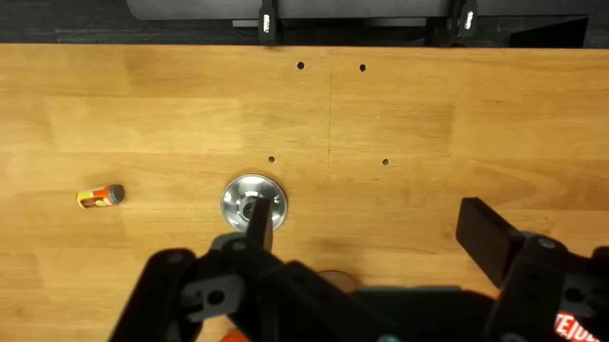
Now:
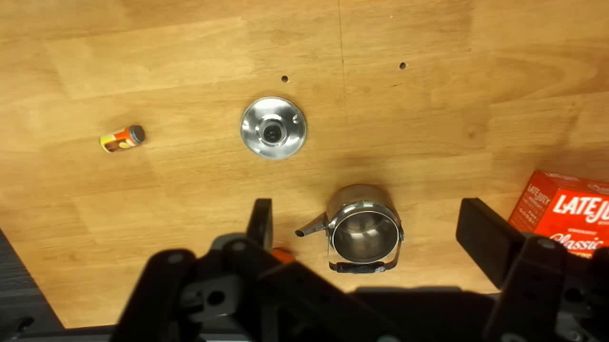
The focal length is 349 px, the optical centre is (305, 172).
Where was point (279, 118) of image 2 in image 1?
[261, 196]
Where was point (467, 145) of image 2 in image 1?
[443, 244]
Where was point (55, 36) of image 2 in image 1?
[56, 92]
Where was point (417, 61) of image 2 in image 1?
[400, 159]
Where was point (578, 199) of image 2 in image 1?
hidden
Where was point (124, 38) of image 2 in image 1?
[123, 103]
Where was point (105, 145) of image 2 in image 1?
[81, 201]
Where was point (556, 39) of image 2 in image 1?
[529, 157]
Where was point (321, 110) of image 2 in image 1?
[303, 193]
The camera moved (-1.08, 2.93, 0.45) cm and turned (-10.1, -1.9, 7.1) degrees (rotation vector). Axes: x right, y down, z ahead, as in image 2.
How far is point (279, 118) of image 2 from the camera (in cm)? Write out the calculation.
In image 1: (261, 196)
Lens distortion: small
With the camera's turn undone = (261, 196) rotated by (10.1, 1.9, -7.1) degrees = (272, 139)
Shift in y = 139 - 118 = 21 px
Pixels from centre = 139 - 172 = -33 px
Depth = (focal length * move down - pixels from centre * move ahead) / shift = (349 * 2.93 - (-33) * 0.45) / 21 = (1022.57 - (-14.85)) / 21 = 1037.42 / 21 = 49.4 cm
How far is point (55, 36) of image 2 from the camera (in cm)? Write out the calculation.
In image 1: (56, 92)
Lens distortion: small
With the camera's turn undone = (56, 92) rotated by (10.1, 1.9, -7.1) degrees = (49, 59)
Shift in y = 59 - 36 = 23 px
Pixels from centre = 59 - 172 = -113 px
Depth = (focal length * move down - pixels from centre * move ahead) / shift = (349 * 2.93 - (-113) * 0.45) / 23 = (1022.57 - (-50.85)) / 23 = 1073.42 / 23 = 46.7 cm
